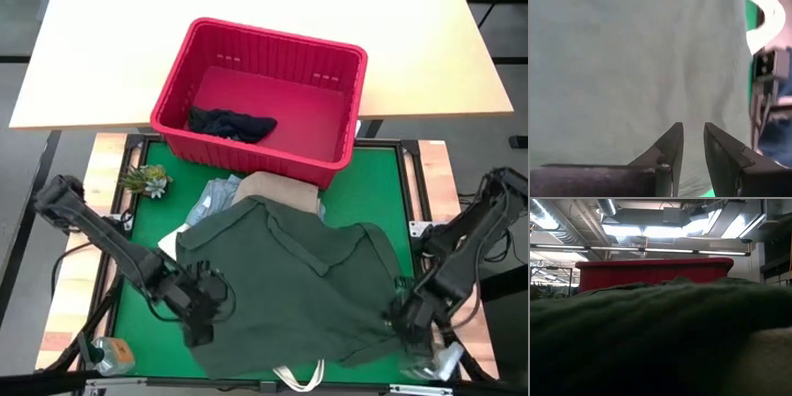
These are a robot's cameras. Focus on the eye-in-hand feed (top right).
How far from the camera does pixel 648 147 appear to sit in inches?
10.32

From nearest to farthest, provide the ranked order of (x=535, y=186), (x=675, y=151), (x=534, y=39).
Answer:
(x=535, y=186), (x=675, y=151), (x=534, y=39)

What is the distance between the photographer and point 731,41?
0.300 metres

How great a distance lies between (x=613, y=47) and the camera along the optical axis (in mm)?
270

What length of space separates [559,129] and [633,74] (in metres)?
0.125

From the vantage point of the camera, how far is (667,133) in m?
0.088

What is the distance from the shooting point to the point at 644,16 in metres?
0.278

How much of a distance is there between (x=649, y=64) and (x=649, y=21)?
0.225 feet

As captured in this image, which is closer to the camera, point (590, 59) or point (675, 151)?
point (675, 151)

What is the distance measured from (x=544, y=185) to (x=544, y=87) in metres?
0.235

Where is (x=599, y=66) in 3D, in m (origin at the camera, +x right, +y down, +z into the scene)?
(-0.089, -0.047, 0.264)

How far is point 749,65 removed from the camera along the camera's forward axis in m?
0.290

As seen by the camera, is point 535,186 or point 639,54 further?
point 639,54

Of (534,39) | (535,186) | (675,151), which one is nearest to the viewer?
(535,186)

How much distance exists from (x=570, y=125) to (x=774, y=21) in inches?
14.25

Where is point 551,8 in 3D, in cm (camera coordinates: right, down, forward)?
(-13.9, -11.4, 23.4)

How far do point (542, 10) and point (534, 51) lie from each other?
5.3 centimetres

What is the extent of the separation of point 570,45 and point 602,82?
64 mm

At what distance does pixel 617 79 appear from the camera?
26.8cm

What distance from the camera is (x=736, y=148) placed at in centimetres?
6.9

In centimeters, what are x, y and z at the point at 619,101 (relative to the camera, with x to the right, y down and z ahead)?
(-6.1, 0.4, 26.5)

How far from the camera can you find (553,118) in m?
0.238

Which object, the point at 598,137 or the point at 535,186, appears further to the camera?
the point at 598,137
